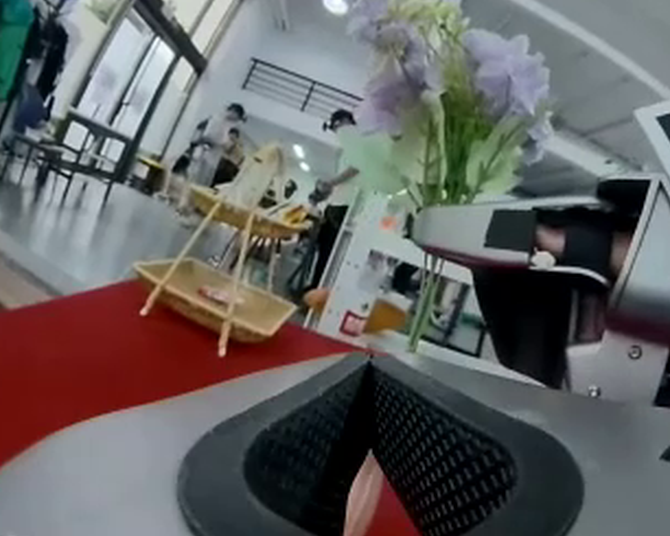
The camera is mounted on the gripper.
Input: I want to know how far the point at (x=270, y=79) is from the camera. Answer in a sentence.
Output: In this image, the depth of the point at (x=270, y=79) is roughly 222.7 inches.
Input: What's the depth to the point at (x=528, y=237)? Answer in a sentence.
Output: The camera sees the point at (x=528, y=237) at a depth of 5.1 inches.
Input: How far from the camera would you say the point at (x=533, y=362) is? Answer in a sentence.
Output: The range from the camera to the point at (x=533, y=362) is 6.2 inches.
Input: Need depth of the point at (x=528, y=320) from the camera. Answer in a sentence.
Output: The point at (x=528, y=320) lies at roughly 6.2 inches from the camera.
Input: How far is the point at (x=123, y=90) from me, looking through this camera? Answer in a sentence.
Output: In this image, the depth of the point at (x=123, y=90) is roughly 146.2 inches.
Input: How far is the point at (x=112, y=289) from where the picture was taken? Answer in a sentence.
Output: The point at (x=112, y=289) lies at roughly 20.6 inches from the camera.
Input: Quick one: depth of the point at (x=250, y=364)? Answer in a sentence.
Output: The picture puts the point at (x=250, y=364) at a depth of 19.9 inches.
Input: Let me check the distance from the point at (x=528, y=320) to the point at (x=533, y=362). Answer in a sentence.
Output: The distance of the point at (x=528, y=320) from the point at (x=533, y=362) is about 0.9 inches.
